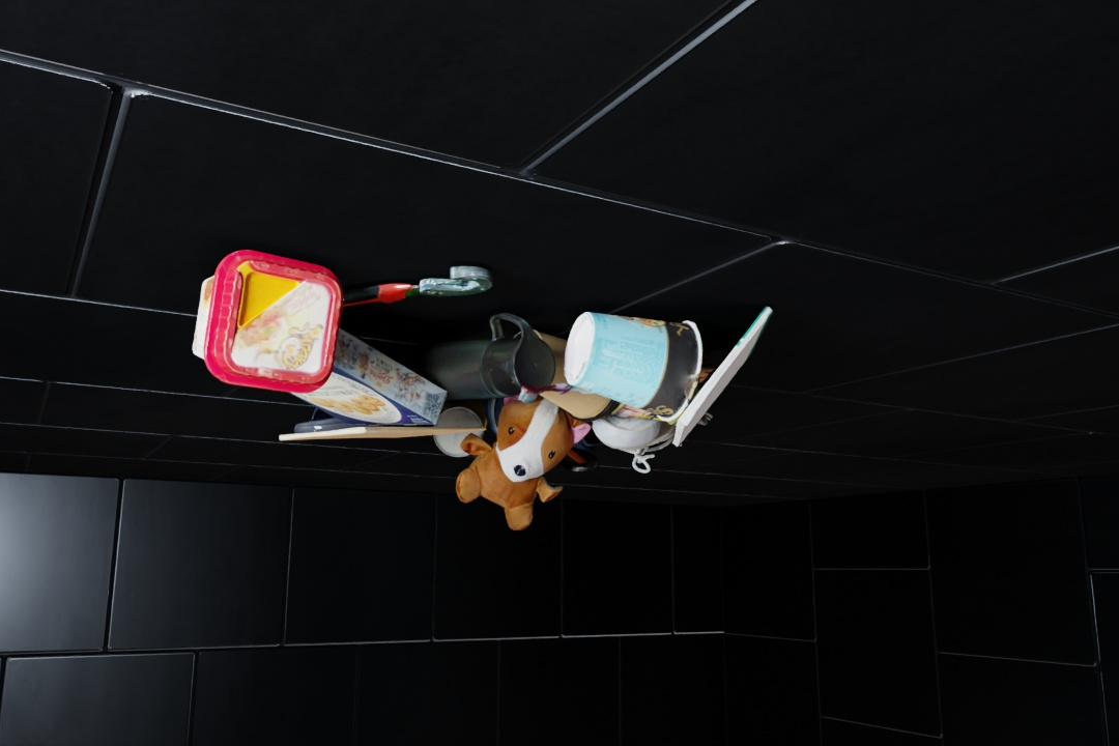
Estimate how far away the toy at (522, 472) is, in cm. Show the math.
Edge pixels: (571, 416), (509, 528)
Physical size across the line of sight ≈ 16.4 cm
Size in pixels = √((571 − 509)² + (528 − 416)²) = 128 px
Focal length ≈ 950 px
Depth = focal length × physical size / size in pixels = 950 × 16.4 / 128 = 121.7 cm
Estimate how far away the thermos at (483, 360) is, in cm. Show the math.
Edge pixels: (424, 373), (554, 352)
Physical size across the line of sight ≈ 14.7 cm
Size in pixels = √((554 − 424)² + (373 − 352)²) = 132 px
Depth = focal length × physical size / size in pixels = 950 × 14.7 / 132 = 105.8 cm
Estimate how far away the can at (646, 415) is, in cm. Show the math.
Edge pixels: (613, 412), (703, 377)
Physical size across the line of sight ≈ 11.6 cm
Size in pixels = √((703 − 613)² + (412 − 377)²) = 97 px
Depth = focal length × physical size / size in pixels = 950 × 11.6 / 97 = 113.6 cm
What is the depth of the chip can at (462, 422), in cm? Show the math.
Edge pixels: (473, 410), (440, 451)
Physical size across the line of sight ≈ 7.7 cm
Size in pixels = √((473 − 440)² + (451 − 410)²) = 53 px
Depth = focal length × physical size / size in pixels = 950 × 7.7 / 53 = 138.0 cm
